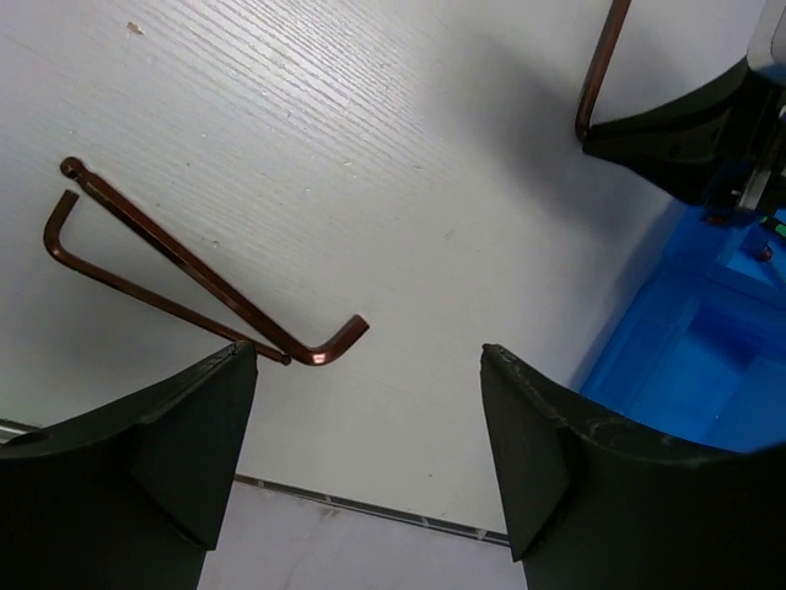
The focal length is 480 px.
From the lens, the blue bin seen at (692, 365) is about 17.9 inches away.
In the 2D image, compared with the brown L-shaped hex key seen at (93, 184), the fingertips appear lower.
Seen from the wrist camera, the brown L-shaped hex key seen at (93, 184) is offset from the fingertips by 5.3 inches to the left.
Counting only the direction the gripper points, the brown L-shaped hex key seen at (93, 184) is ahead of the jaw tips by 4.1 inches.
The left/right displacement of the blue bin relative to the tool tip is 11.7 inches to the right.
